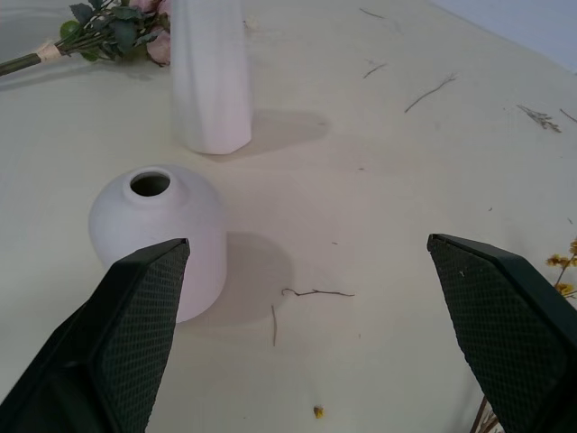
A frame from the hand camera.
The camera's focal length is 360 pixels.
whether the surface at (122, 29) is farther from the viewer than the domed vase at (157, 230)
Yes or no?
yes

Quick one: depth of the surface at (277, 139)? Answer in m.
0.356 m

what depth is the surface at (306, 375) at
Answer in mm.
216 mm

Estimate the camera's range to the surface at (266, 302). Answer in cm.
24.3 cm

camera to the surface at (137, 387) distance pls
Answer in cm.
6.8 cm

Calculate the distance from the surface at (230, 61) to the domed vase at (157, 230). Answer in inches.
6.4 in

